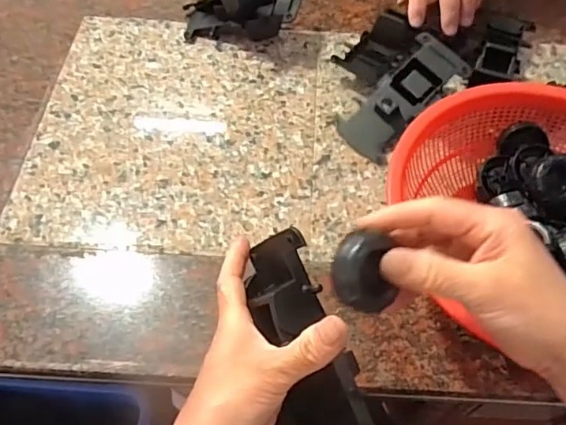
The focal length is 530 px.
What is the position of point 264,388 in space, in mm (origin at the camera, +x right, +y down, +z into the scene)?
(-10, 96, 292)

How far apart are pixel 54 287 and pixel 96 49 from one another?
314 mm

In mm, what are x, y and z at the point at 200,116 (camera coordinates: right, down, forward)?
(-91, -107, 599)

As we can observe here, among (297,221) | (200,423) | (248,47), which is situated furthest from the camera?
(248,47)

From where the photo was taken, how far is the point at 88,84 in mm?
625

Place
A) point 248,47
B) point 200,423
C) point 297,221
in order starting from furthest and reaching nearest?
point 248,47 → point 297,221 → point 200,423

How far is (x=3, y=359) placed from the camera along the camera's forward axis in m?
0.453

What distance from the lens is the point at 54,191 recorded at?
545mm

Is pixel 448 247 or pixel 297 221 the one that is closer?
pixel 448 247

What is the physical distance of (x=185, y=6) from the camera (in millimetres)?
692

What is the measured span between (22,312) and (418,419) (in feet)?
1.961

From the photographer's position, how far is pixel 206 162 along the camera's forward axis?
0.565 meters

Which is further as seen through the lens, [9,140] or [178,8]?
[178,8]

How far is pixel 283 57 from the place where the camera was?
65.2 centimetres

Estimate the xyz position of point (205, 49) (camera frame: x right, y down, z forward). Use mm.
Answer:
(-95, -201, 660)

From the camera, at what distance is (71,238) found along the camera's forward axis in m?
0.515

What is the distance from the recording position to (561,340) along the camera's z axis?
0.899ft

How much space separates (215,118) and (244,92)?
0.052 m

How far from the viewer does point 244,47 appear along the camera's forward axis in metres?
0.659

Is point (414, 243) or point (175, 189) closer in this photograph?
point (414, 243)

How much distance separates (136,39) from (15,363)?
0.405 meters

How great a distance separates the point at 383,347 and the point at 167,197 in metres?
0.256

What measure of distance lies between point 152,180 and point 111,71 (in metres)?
0.173
